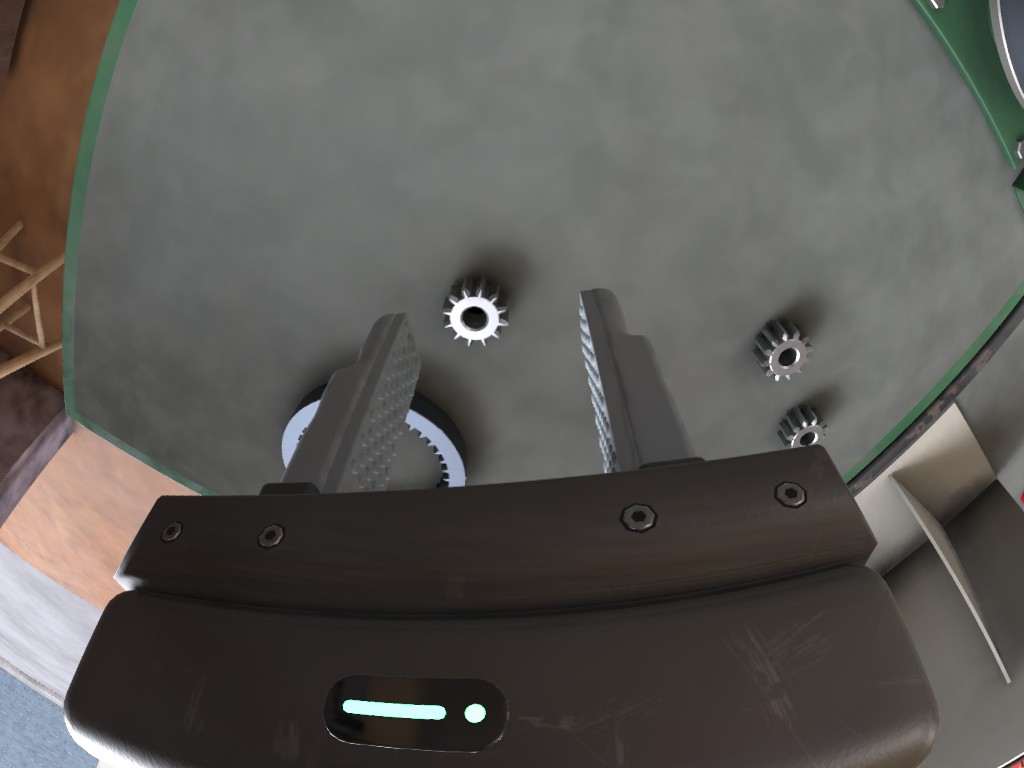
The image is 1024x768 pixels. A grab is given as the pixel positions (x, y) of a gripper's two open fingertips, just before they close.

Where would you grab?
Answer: [[423, 297], [529, 314]]

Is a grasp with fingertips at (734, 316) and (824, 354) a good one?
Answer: Yes

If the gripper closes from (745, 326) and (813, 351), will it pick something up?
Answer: Yes

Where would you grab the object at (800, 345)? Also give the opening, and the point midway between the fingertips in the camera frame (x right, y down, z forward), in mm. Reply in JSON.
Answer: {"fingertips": [[743, 373], [813, 314]], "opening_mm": 56, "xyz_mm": [158, -23, 268]}

